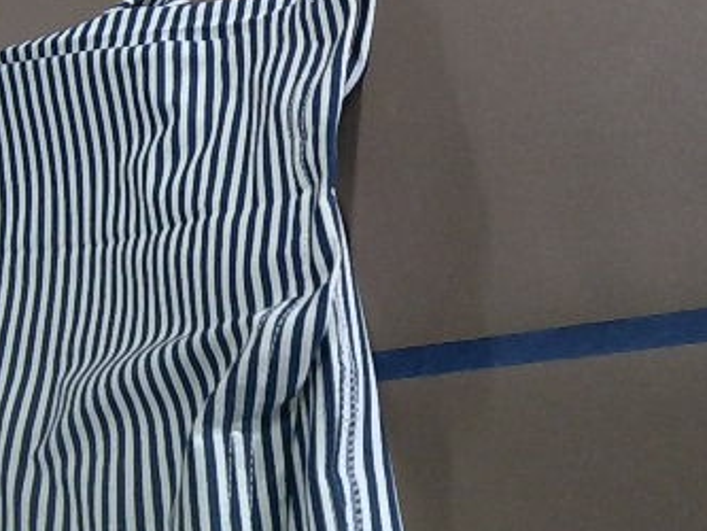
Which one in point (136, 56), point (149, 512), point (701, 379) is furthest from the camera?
point (136, 56)

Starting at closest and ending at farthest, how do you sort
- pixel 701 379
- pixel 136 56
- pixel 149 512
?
pixel 701 379
pixel 149 512
pixel 136 56

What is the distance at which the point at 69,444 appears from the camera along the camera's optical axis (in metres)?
0.344

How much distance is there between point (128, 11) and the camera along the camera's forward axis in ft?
1.271

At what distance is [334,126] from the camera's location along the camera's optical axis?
332mm

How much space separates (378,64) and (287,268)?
0.087 metres

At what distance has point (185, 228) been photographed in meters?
0.349

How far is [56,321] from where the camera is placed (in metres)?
0.372

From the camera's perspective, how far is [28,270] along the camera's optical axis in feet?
1.253

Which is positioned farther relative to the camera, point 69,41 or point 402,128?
point 69,41

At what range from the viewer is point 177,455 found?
32.8 centimetres

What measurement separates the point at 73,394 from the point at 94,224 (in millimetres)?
67

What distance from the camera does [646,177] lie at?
0.302 meters

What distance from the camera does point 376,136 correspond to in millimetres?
346

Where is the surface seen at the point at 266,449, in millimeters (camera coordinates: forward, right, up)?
(307, -27, -57)

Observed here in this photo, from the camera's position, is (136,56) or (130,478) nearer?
(130,478)

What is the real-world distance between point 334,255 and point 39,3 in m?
0.214

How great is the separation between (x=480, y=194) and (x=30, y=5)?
0.774 ft

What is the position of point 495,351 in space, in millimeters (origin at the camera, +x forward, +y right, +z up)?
(305, 44, -27)

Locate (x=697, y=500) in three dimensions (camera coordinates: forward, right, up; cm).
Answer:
(26.9, 9.3, -6.4)

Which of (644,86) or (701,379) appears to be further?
(644,86)

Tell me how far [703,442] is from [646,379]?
2.3 cm

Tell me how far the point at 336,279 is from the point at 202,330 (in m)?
0.054
